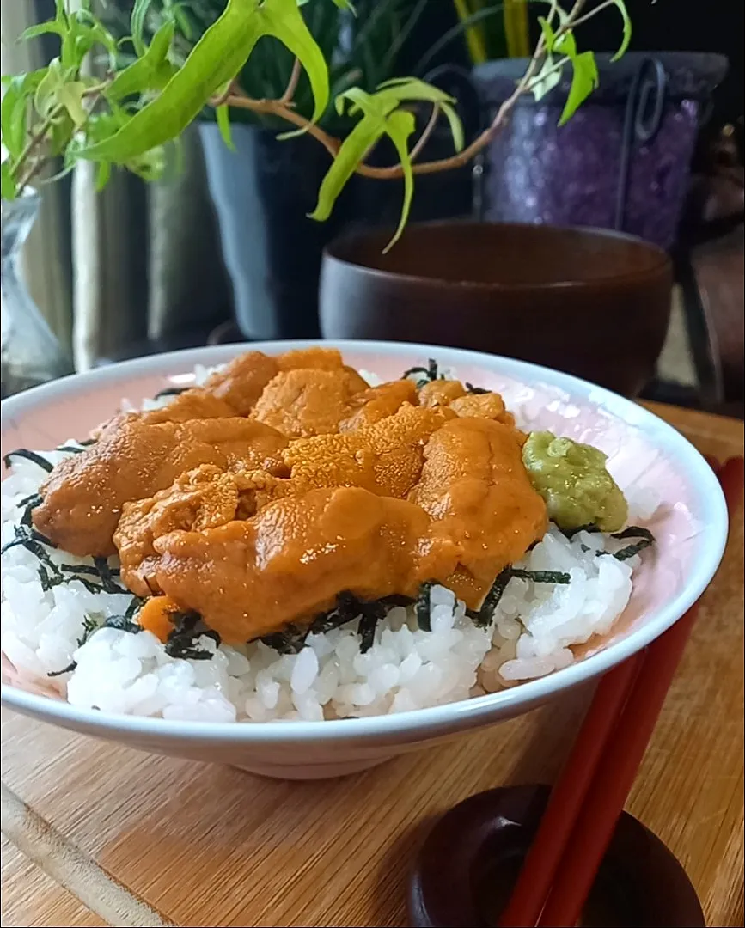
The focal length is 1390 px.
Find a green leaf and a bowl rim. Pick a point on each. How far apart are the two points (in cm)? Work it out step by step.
Green leaf: at (399, 139), depth ≈ 48.0 cm
Bowl rim: at (496, 286), depth ≈ 51.3 cm
Difference across the image ≈ 5.9 cm
Depth difference = 51.3 − 48.0 = 3.3 cm
Distance = √(difference across the image² + depth difference²) = √(5.9² + 3.3²) = 6.8 cm
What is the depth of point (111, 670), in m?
0.375
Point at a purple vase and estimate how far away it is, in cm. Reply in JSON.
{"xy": [600, 145], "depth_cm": 60.9}
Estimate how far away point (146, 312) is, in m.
0.767
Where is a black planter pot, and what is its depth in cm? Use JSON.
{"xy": [270, 228], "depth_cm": 65.0}
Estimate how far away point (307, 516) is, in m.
0.373
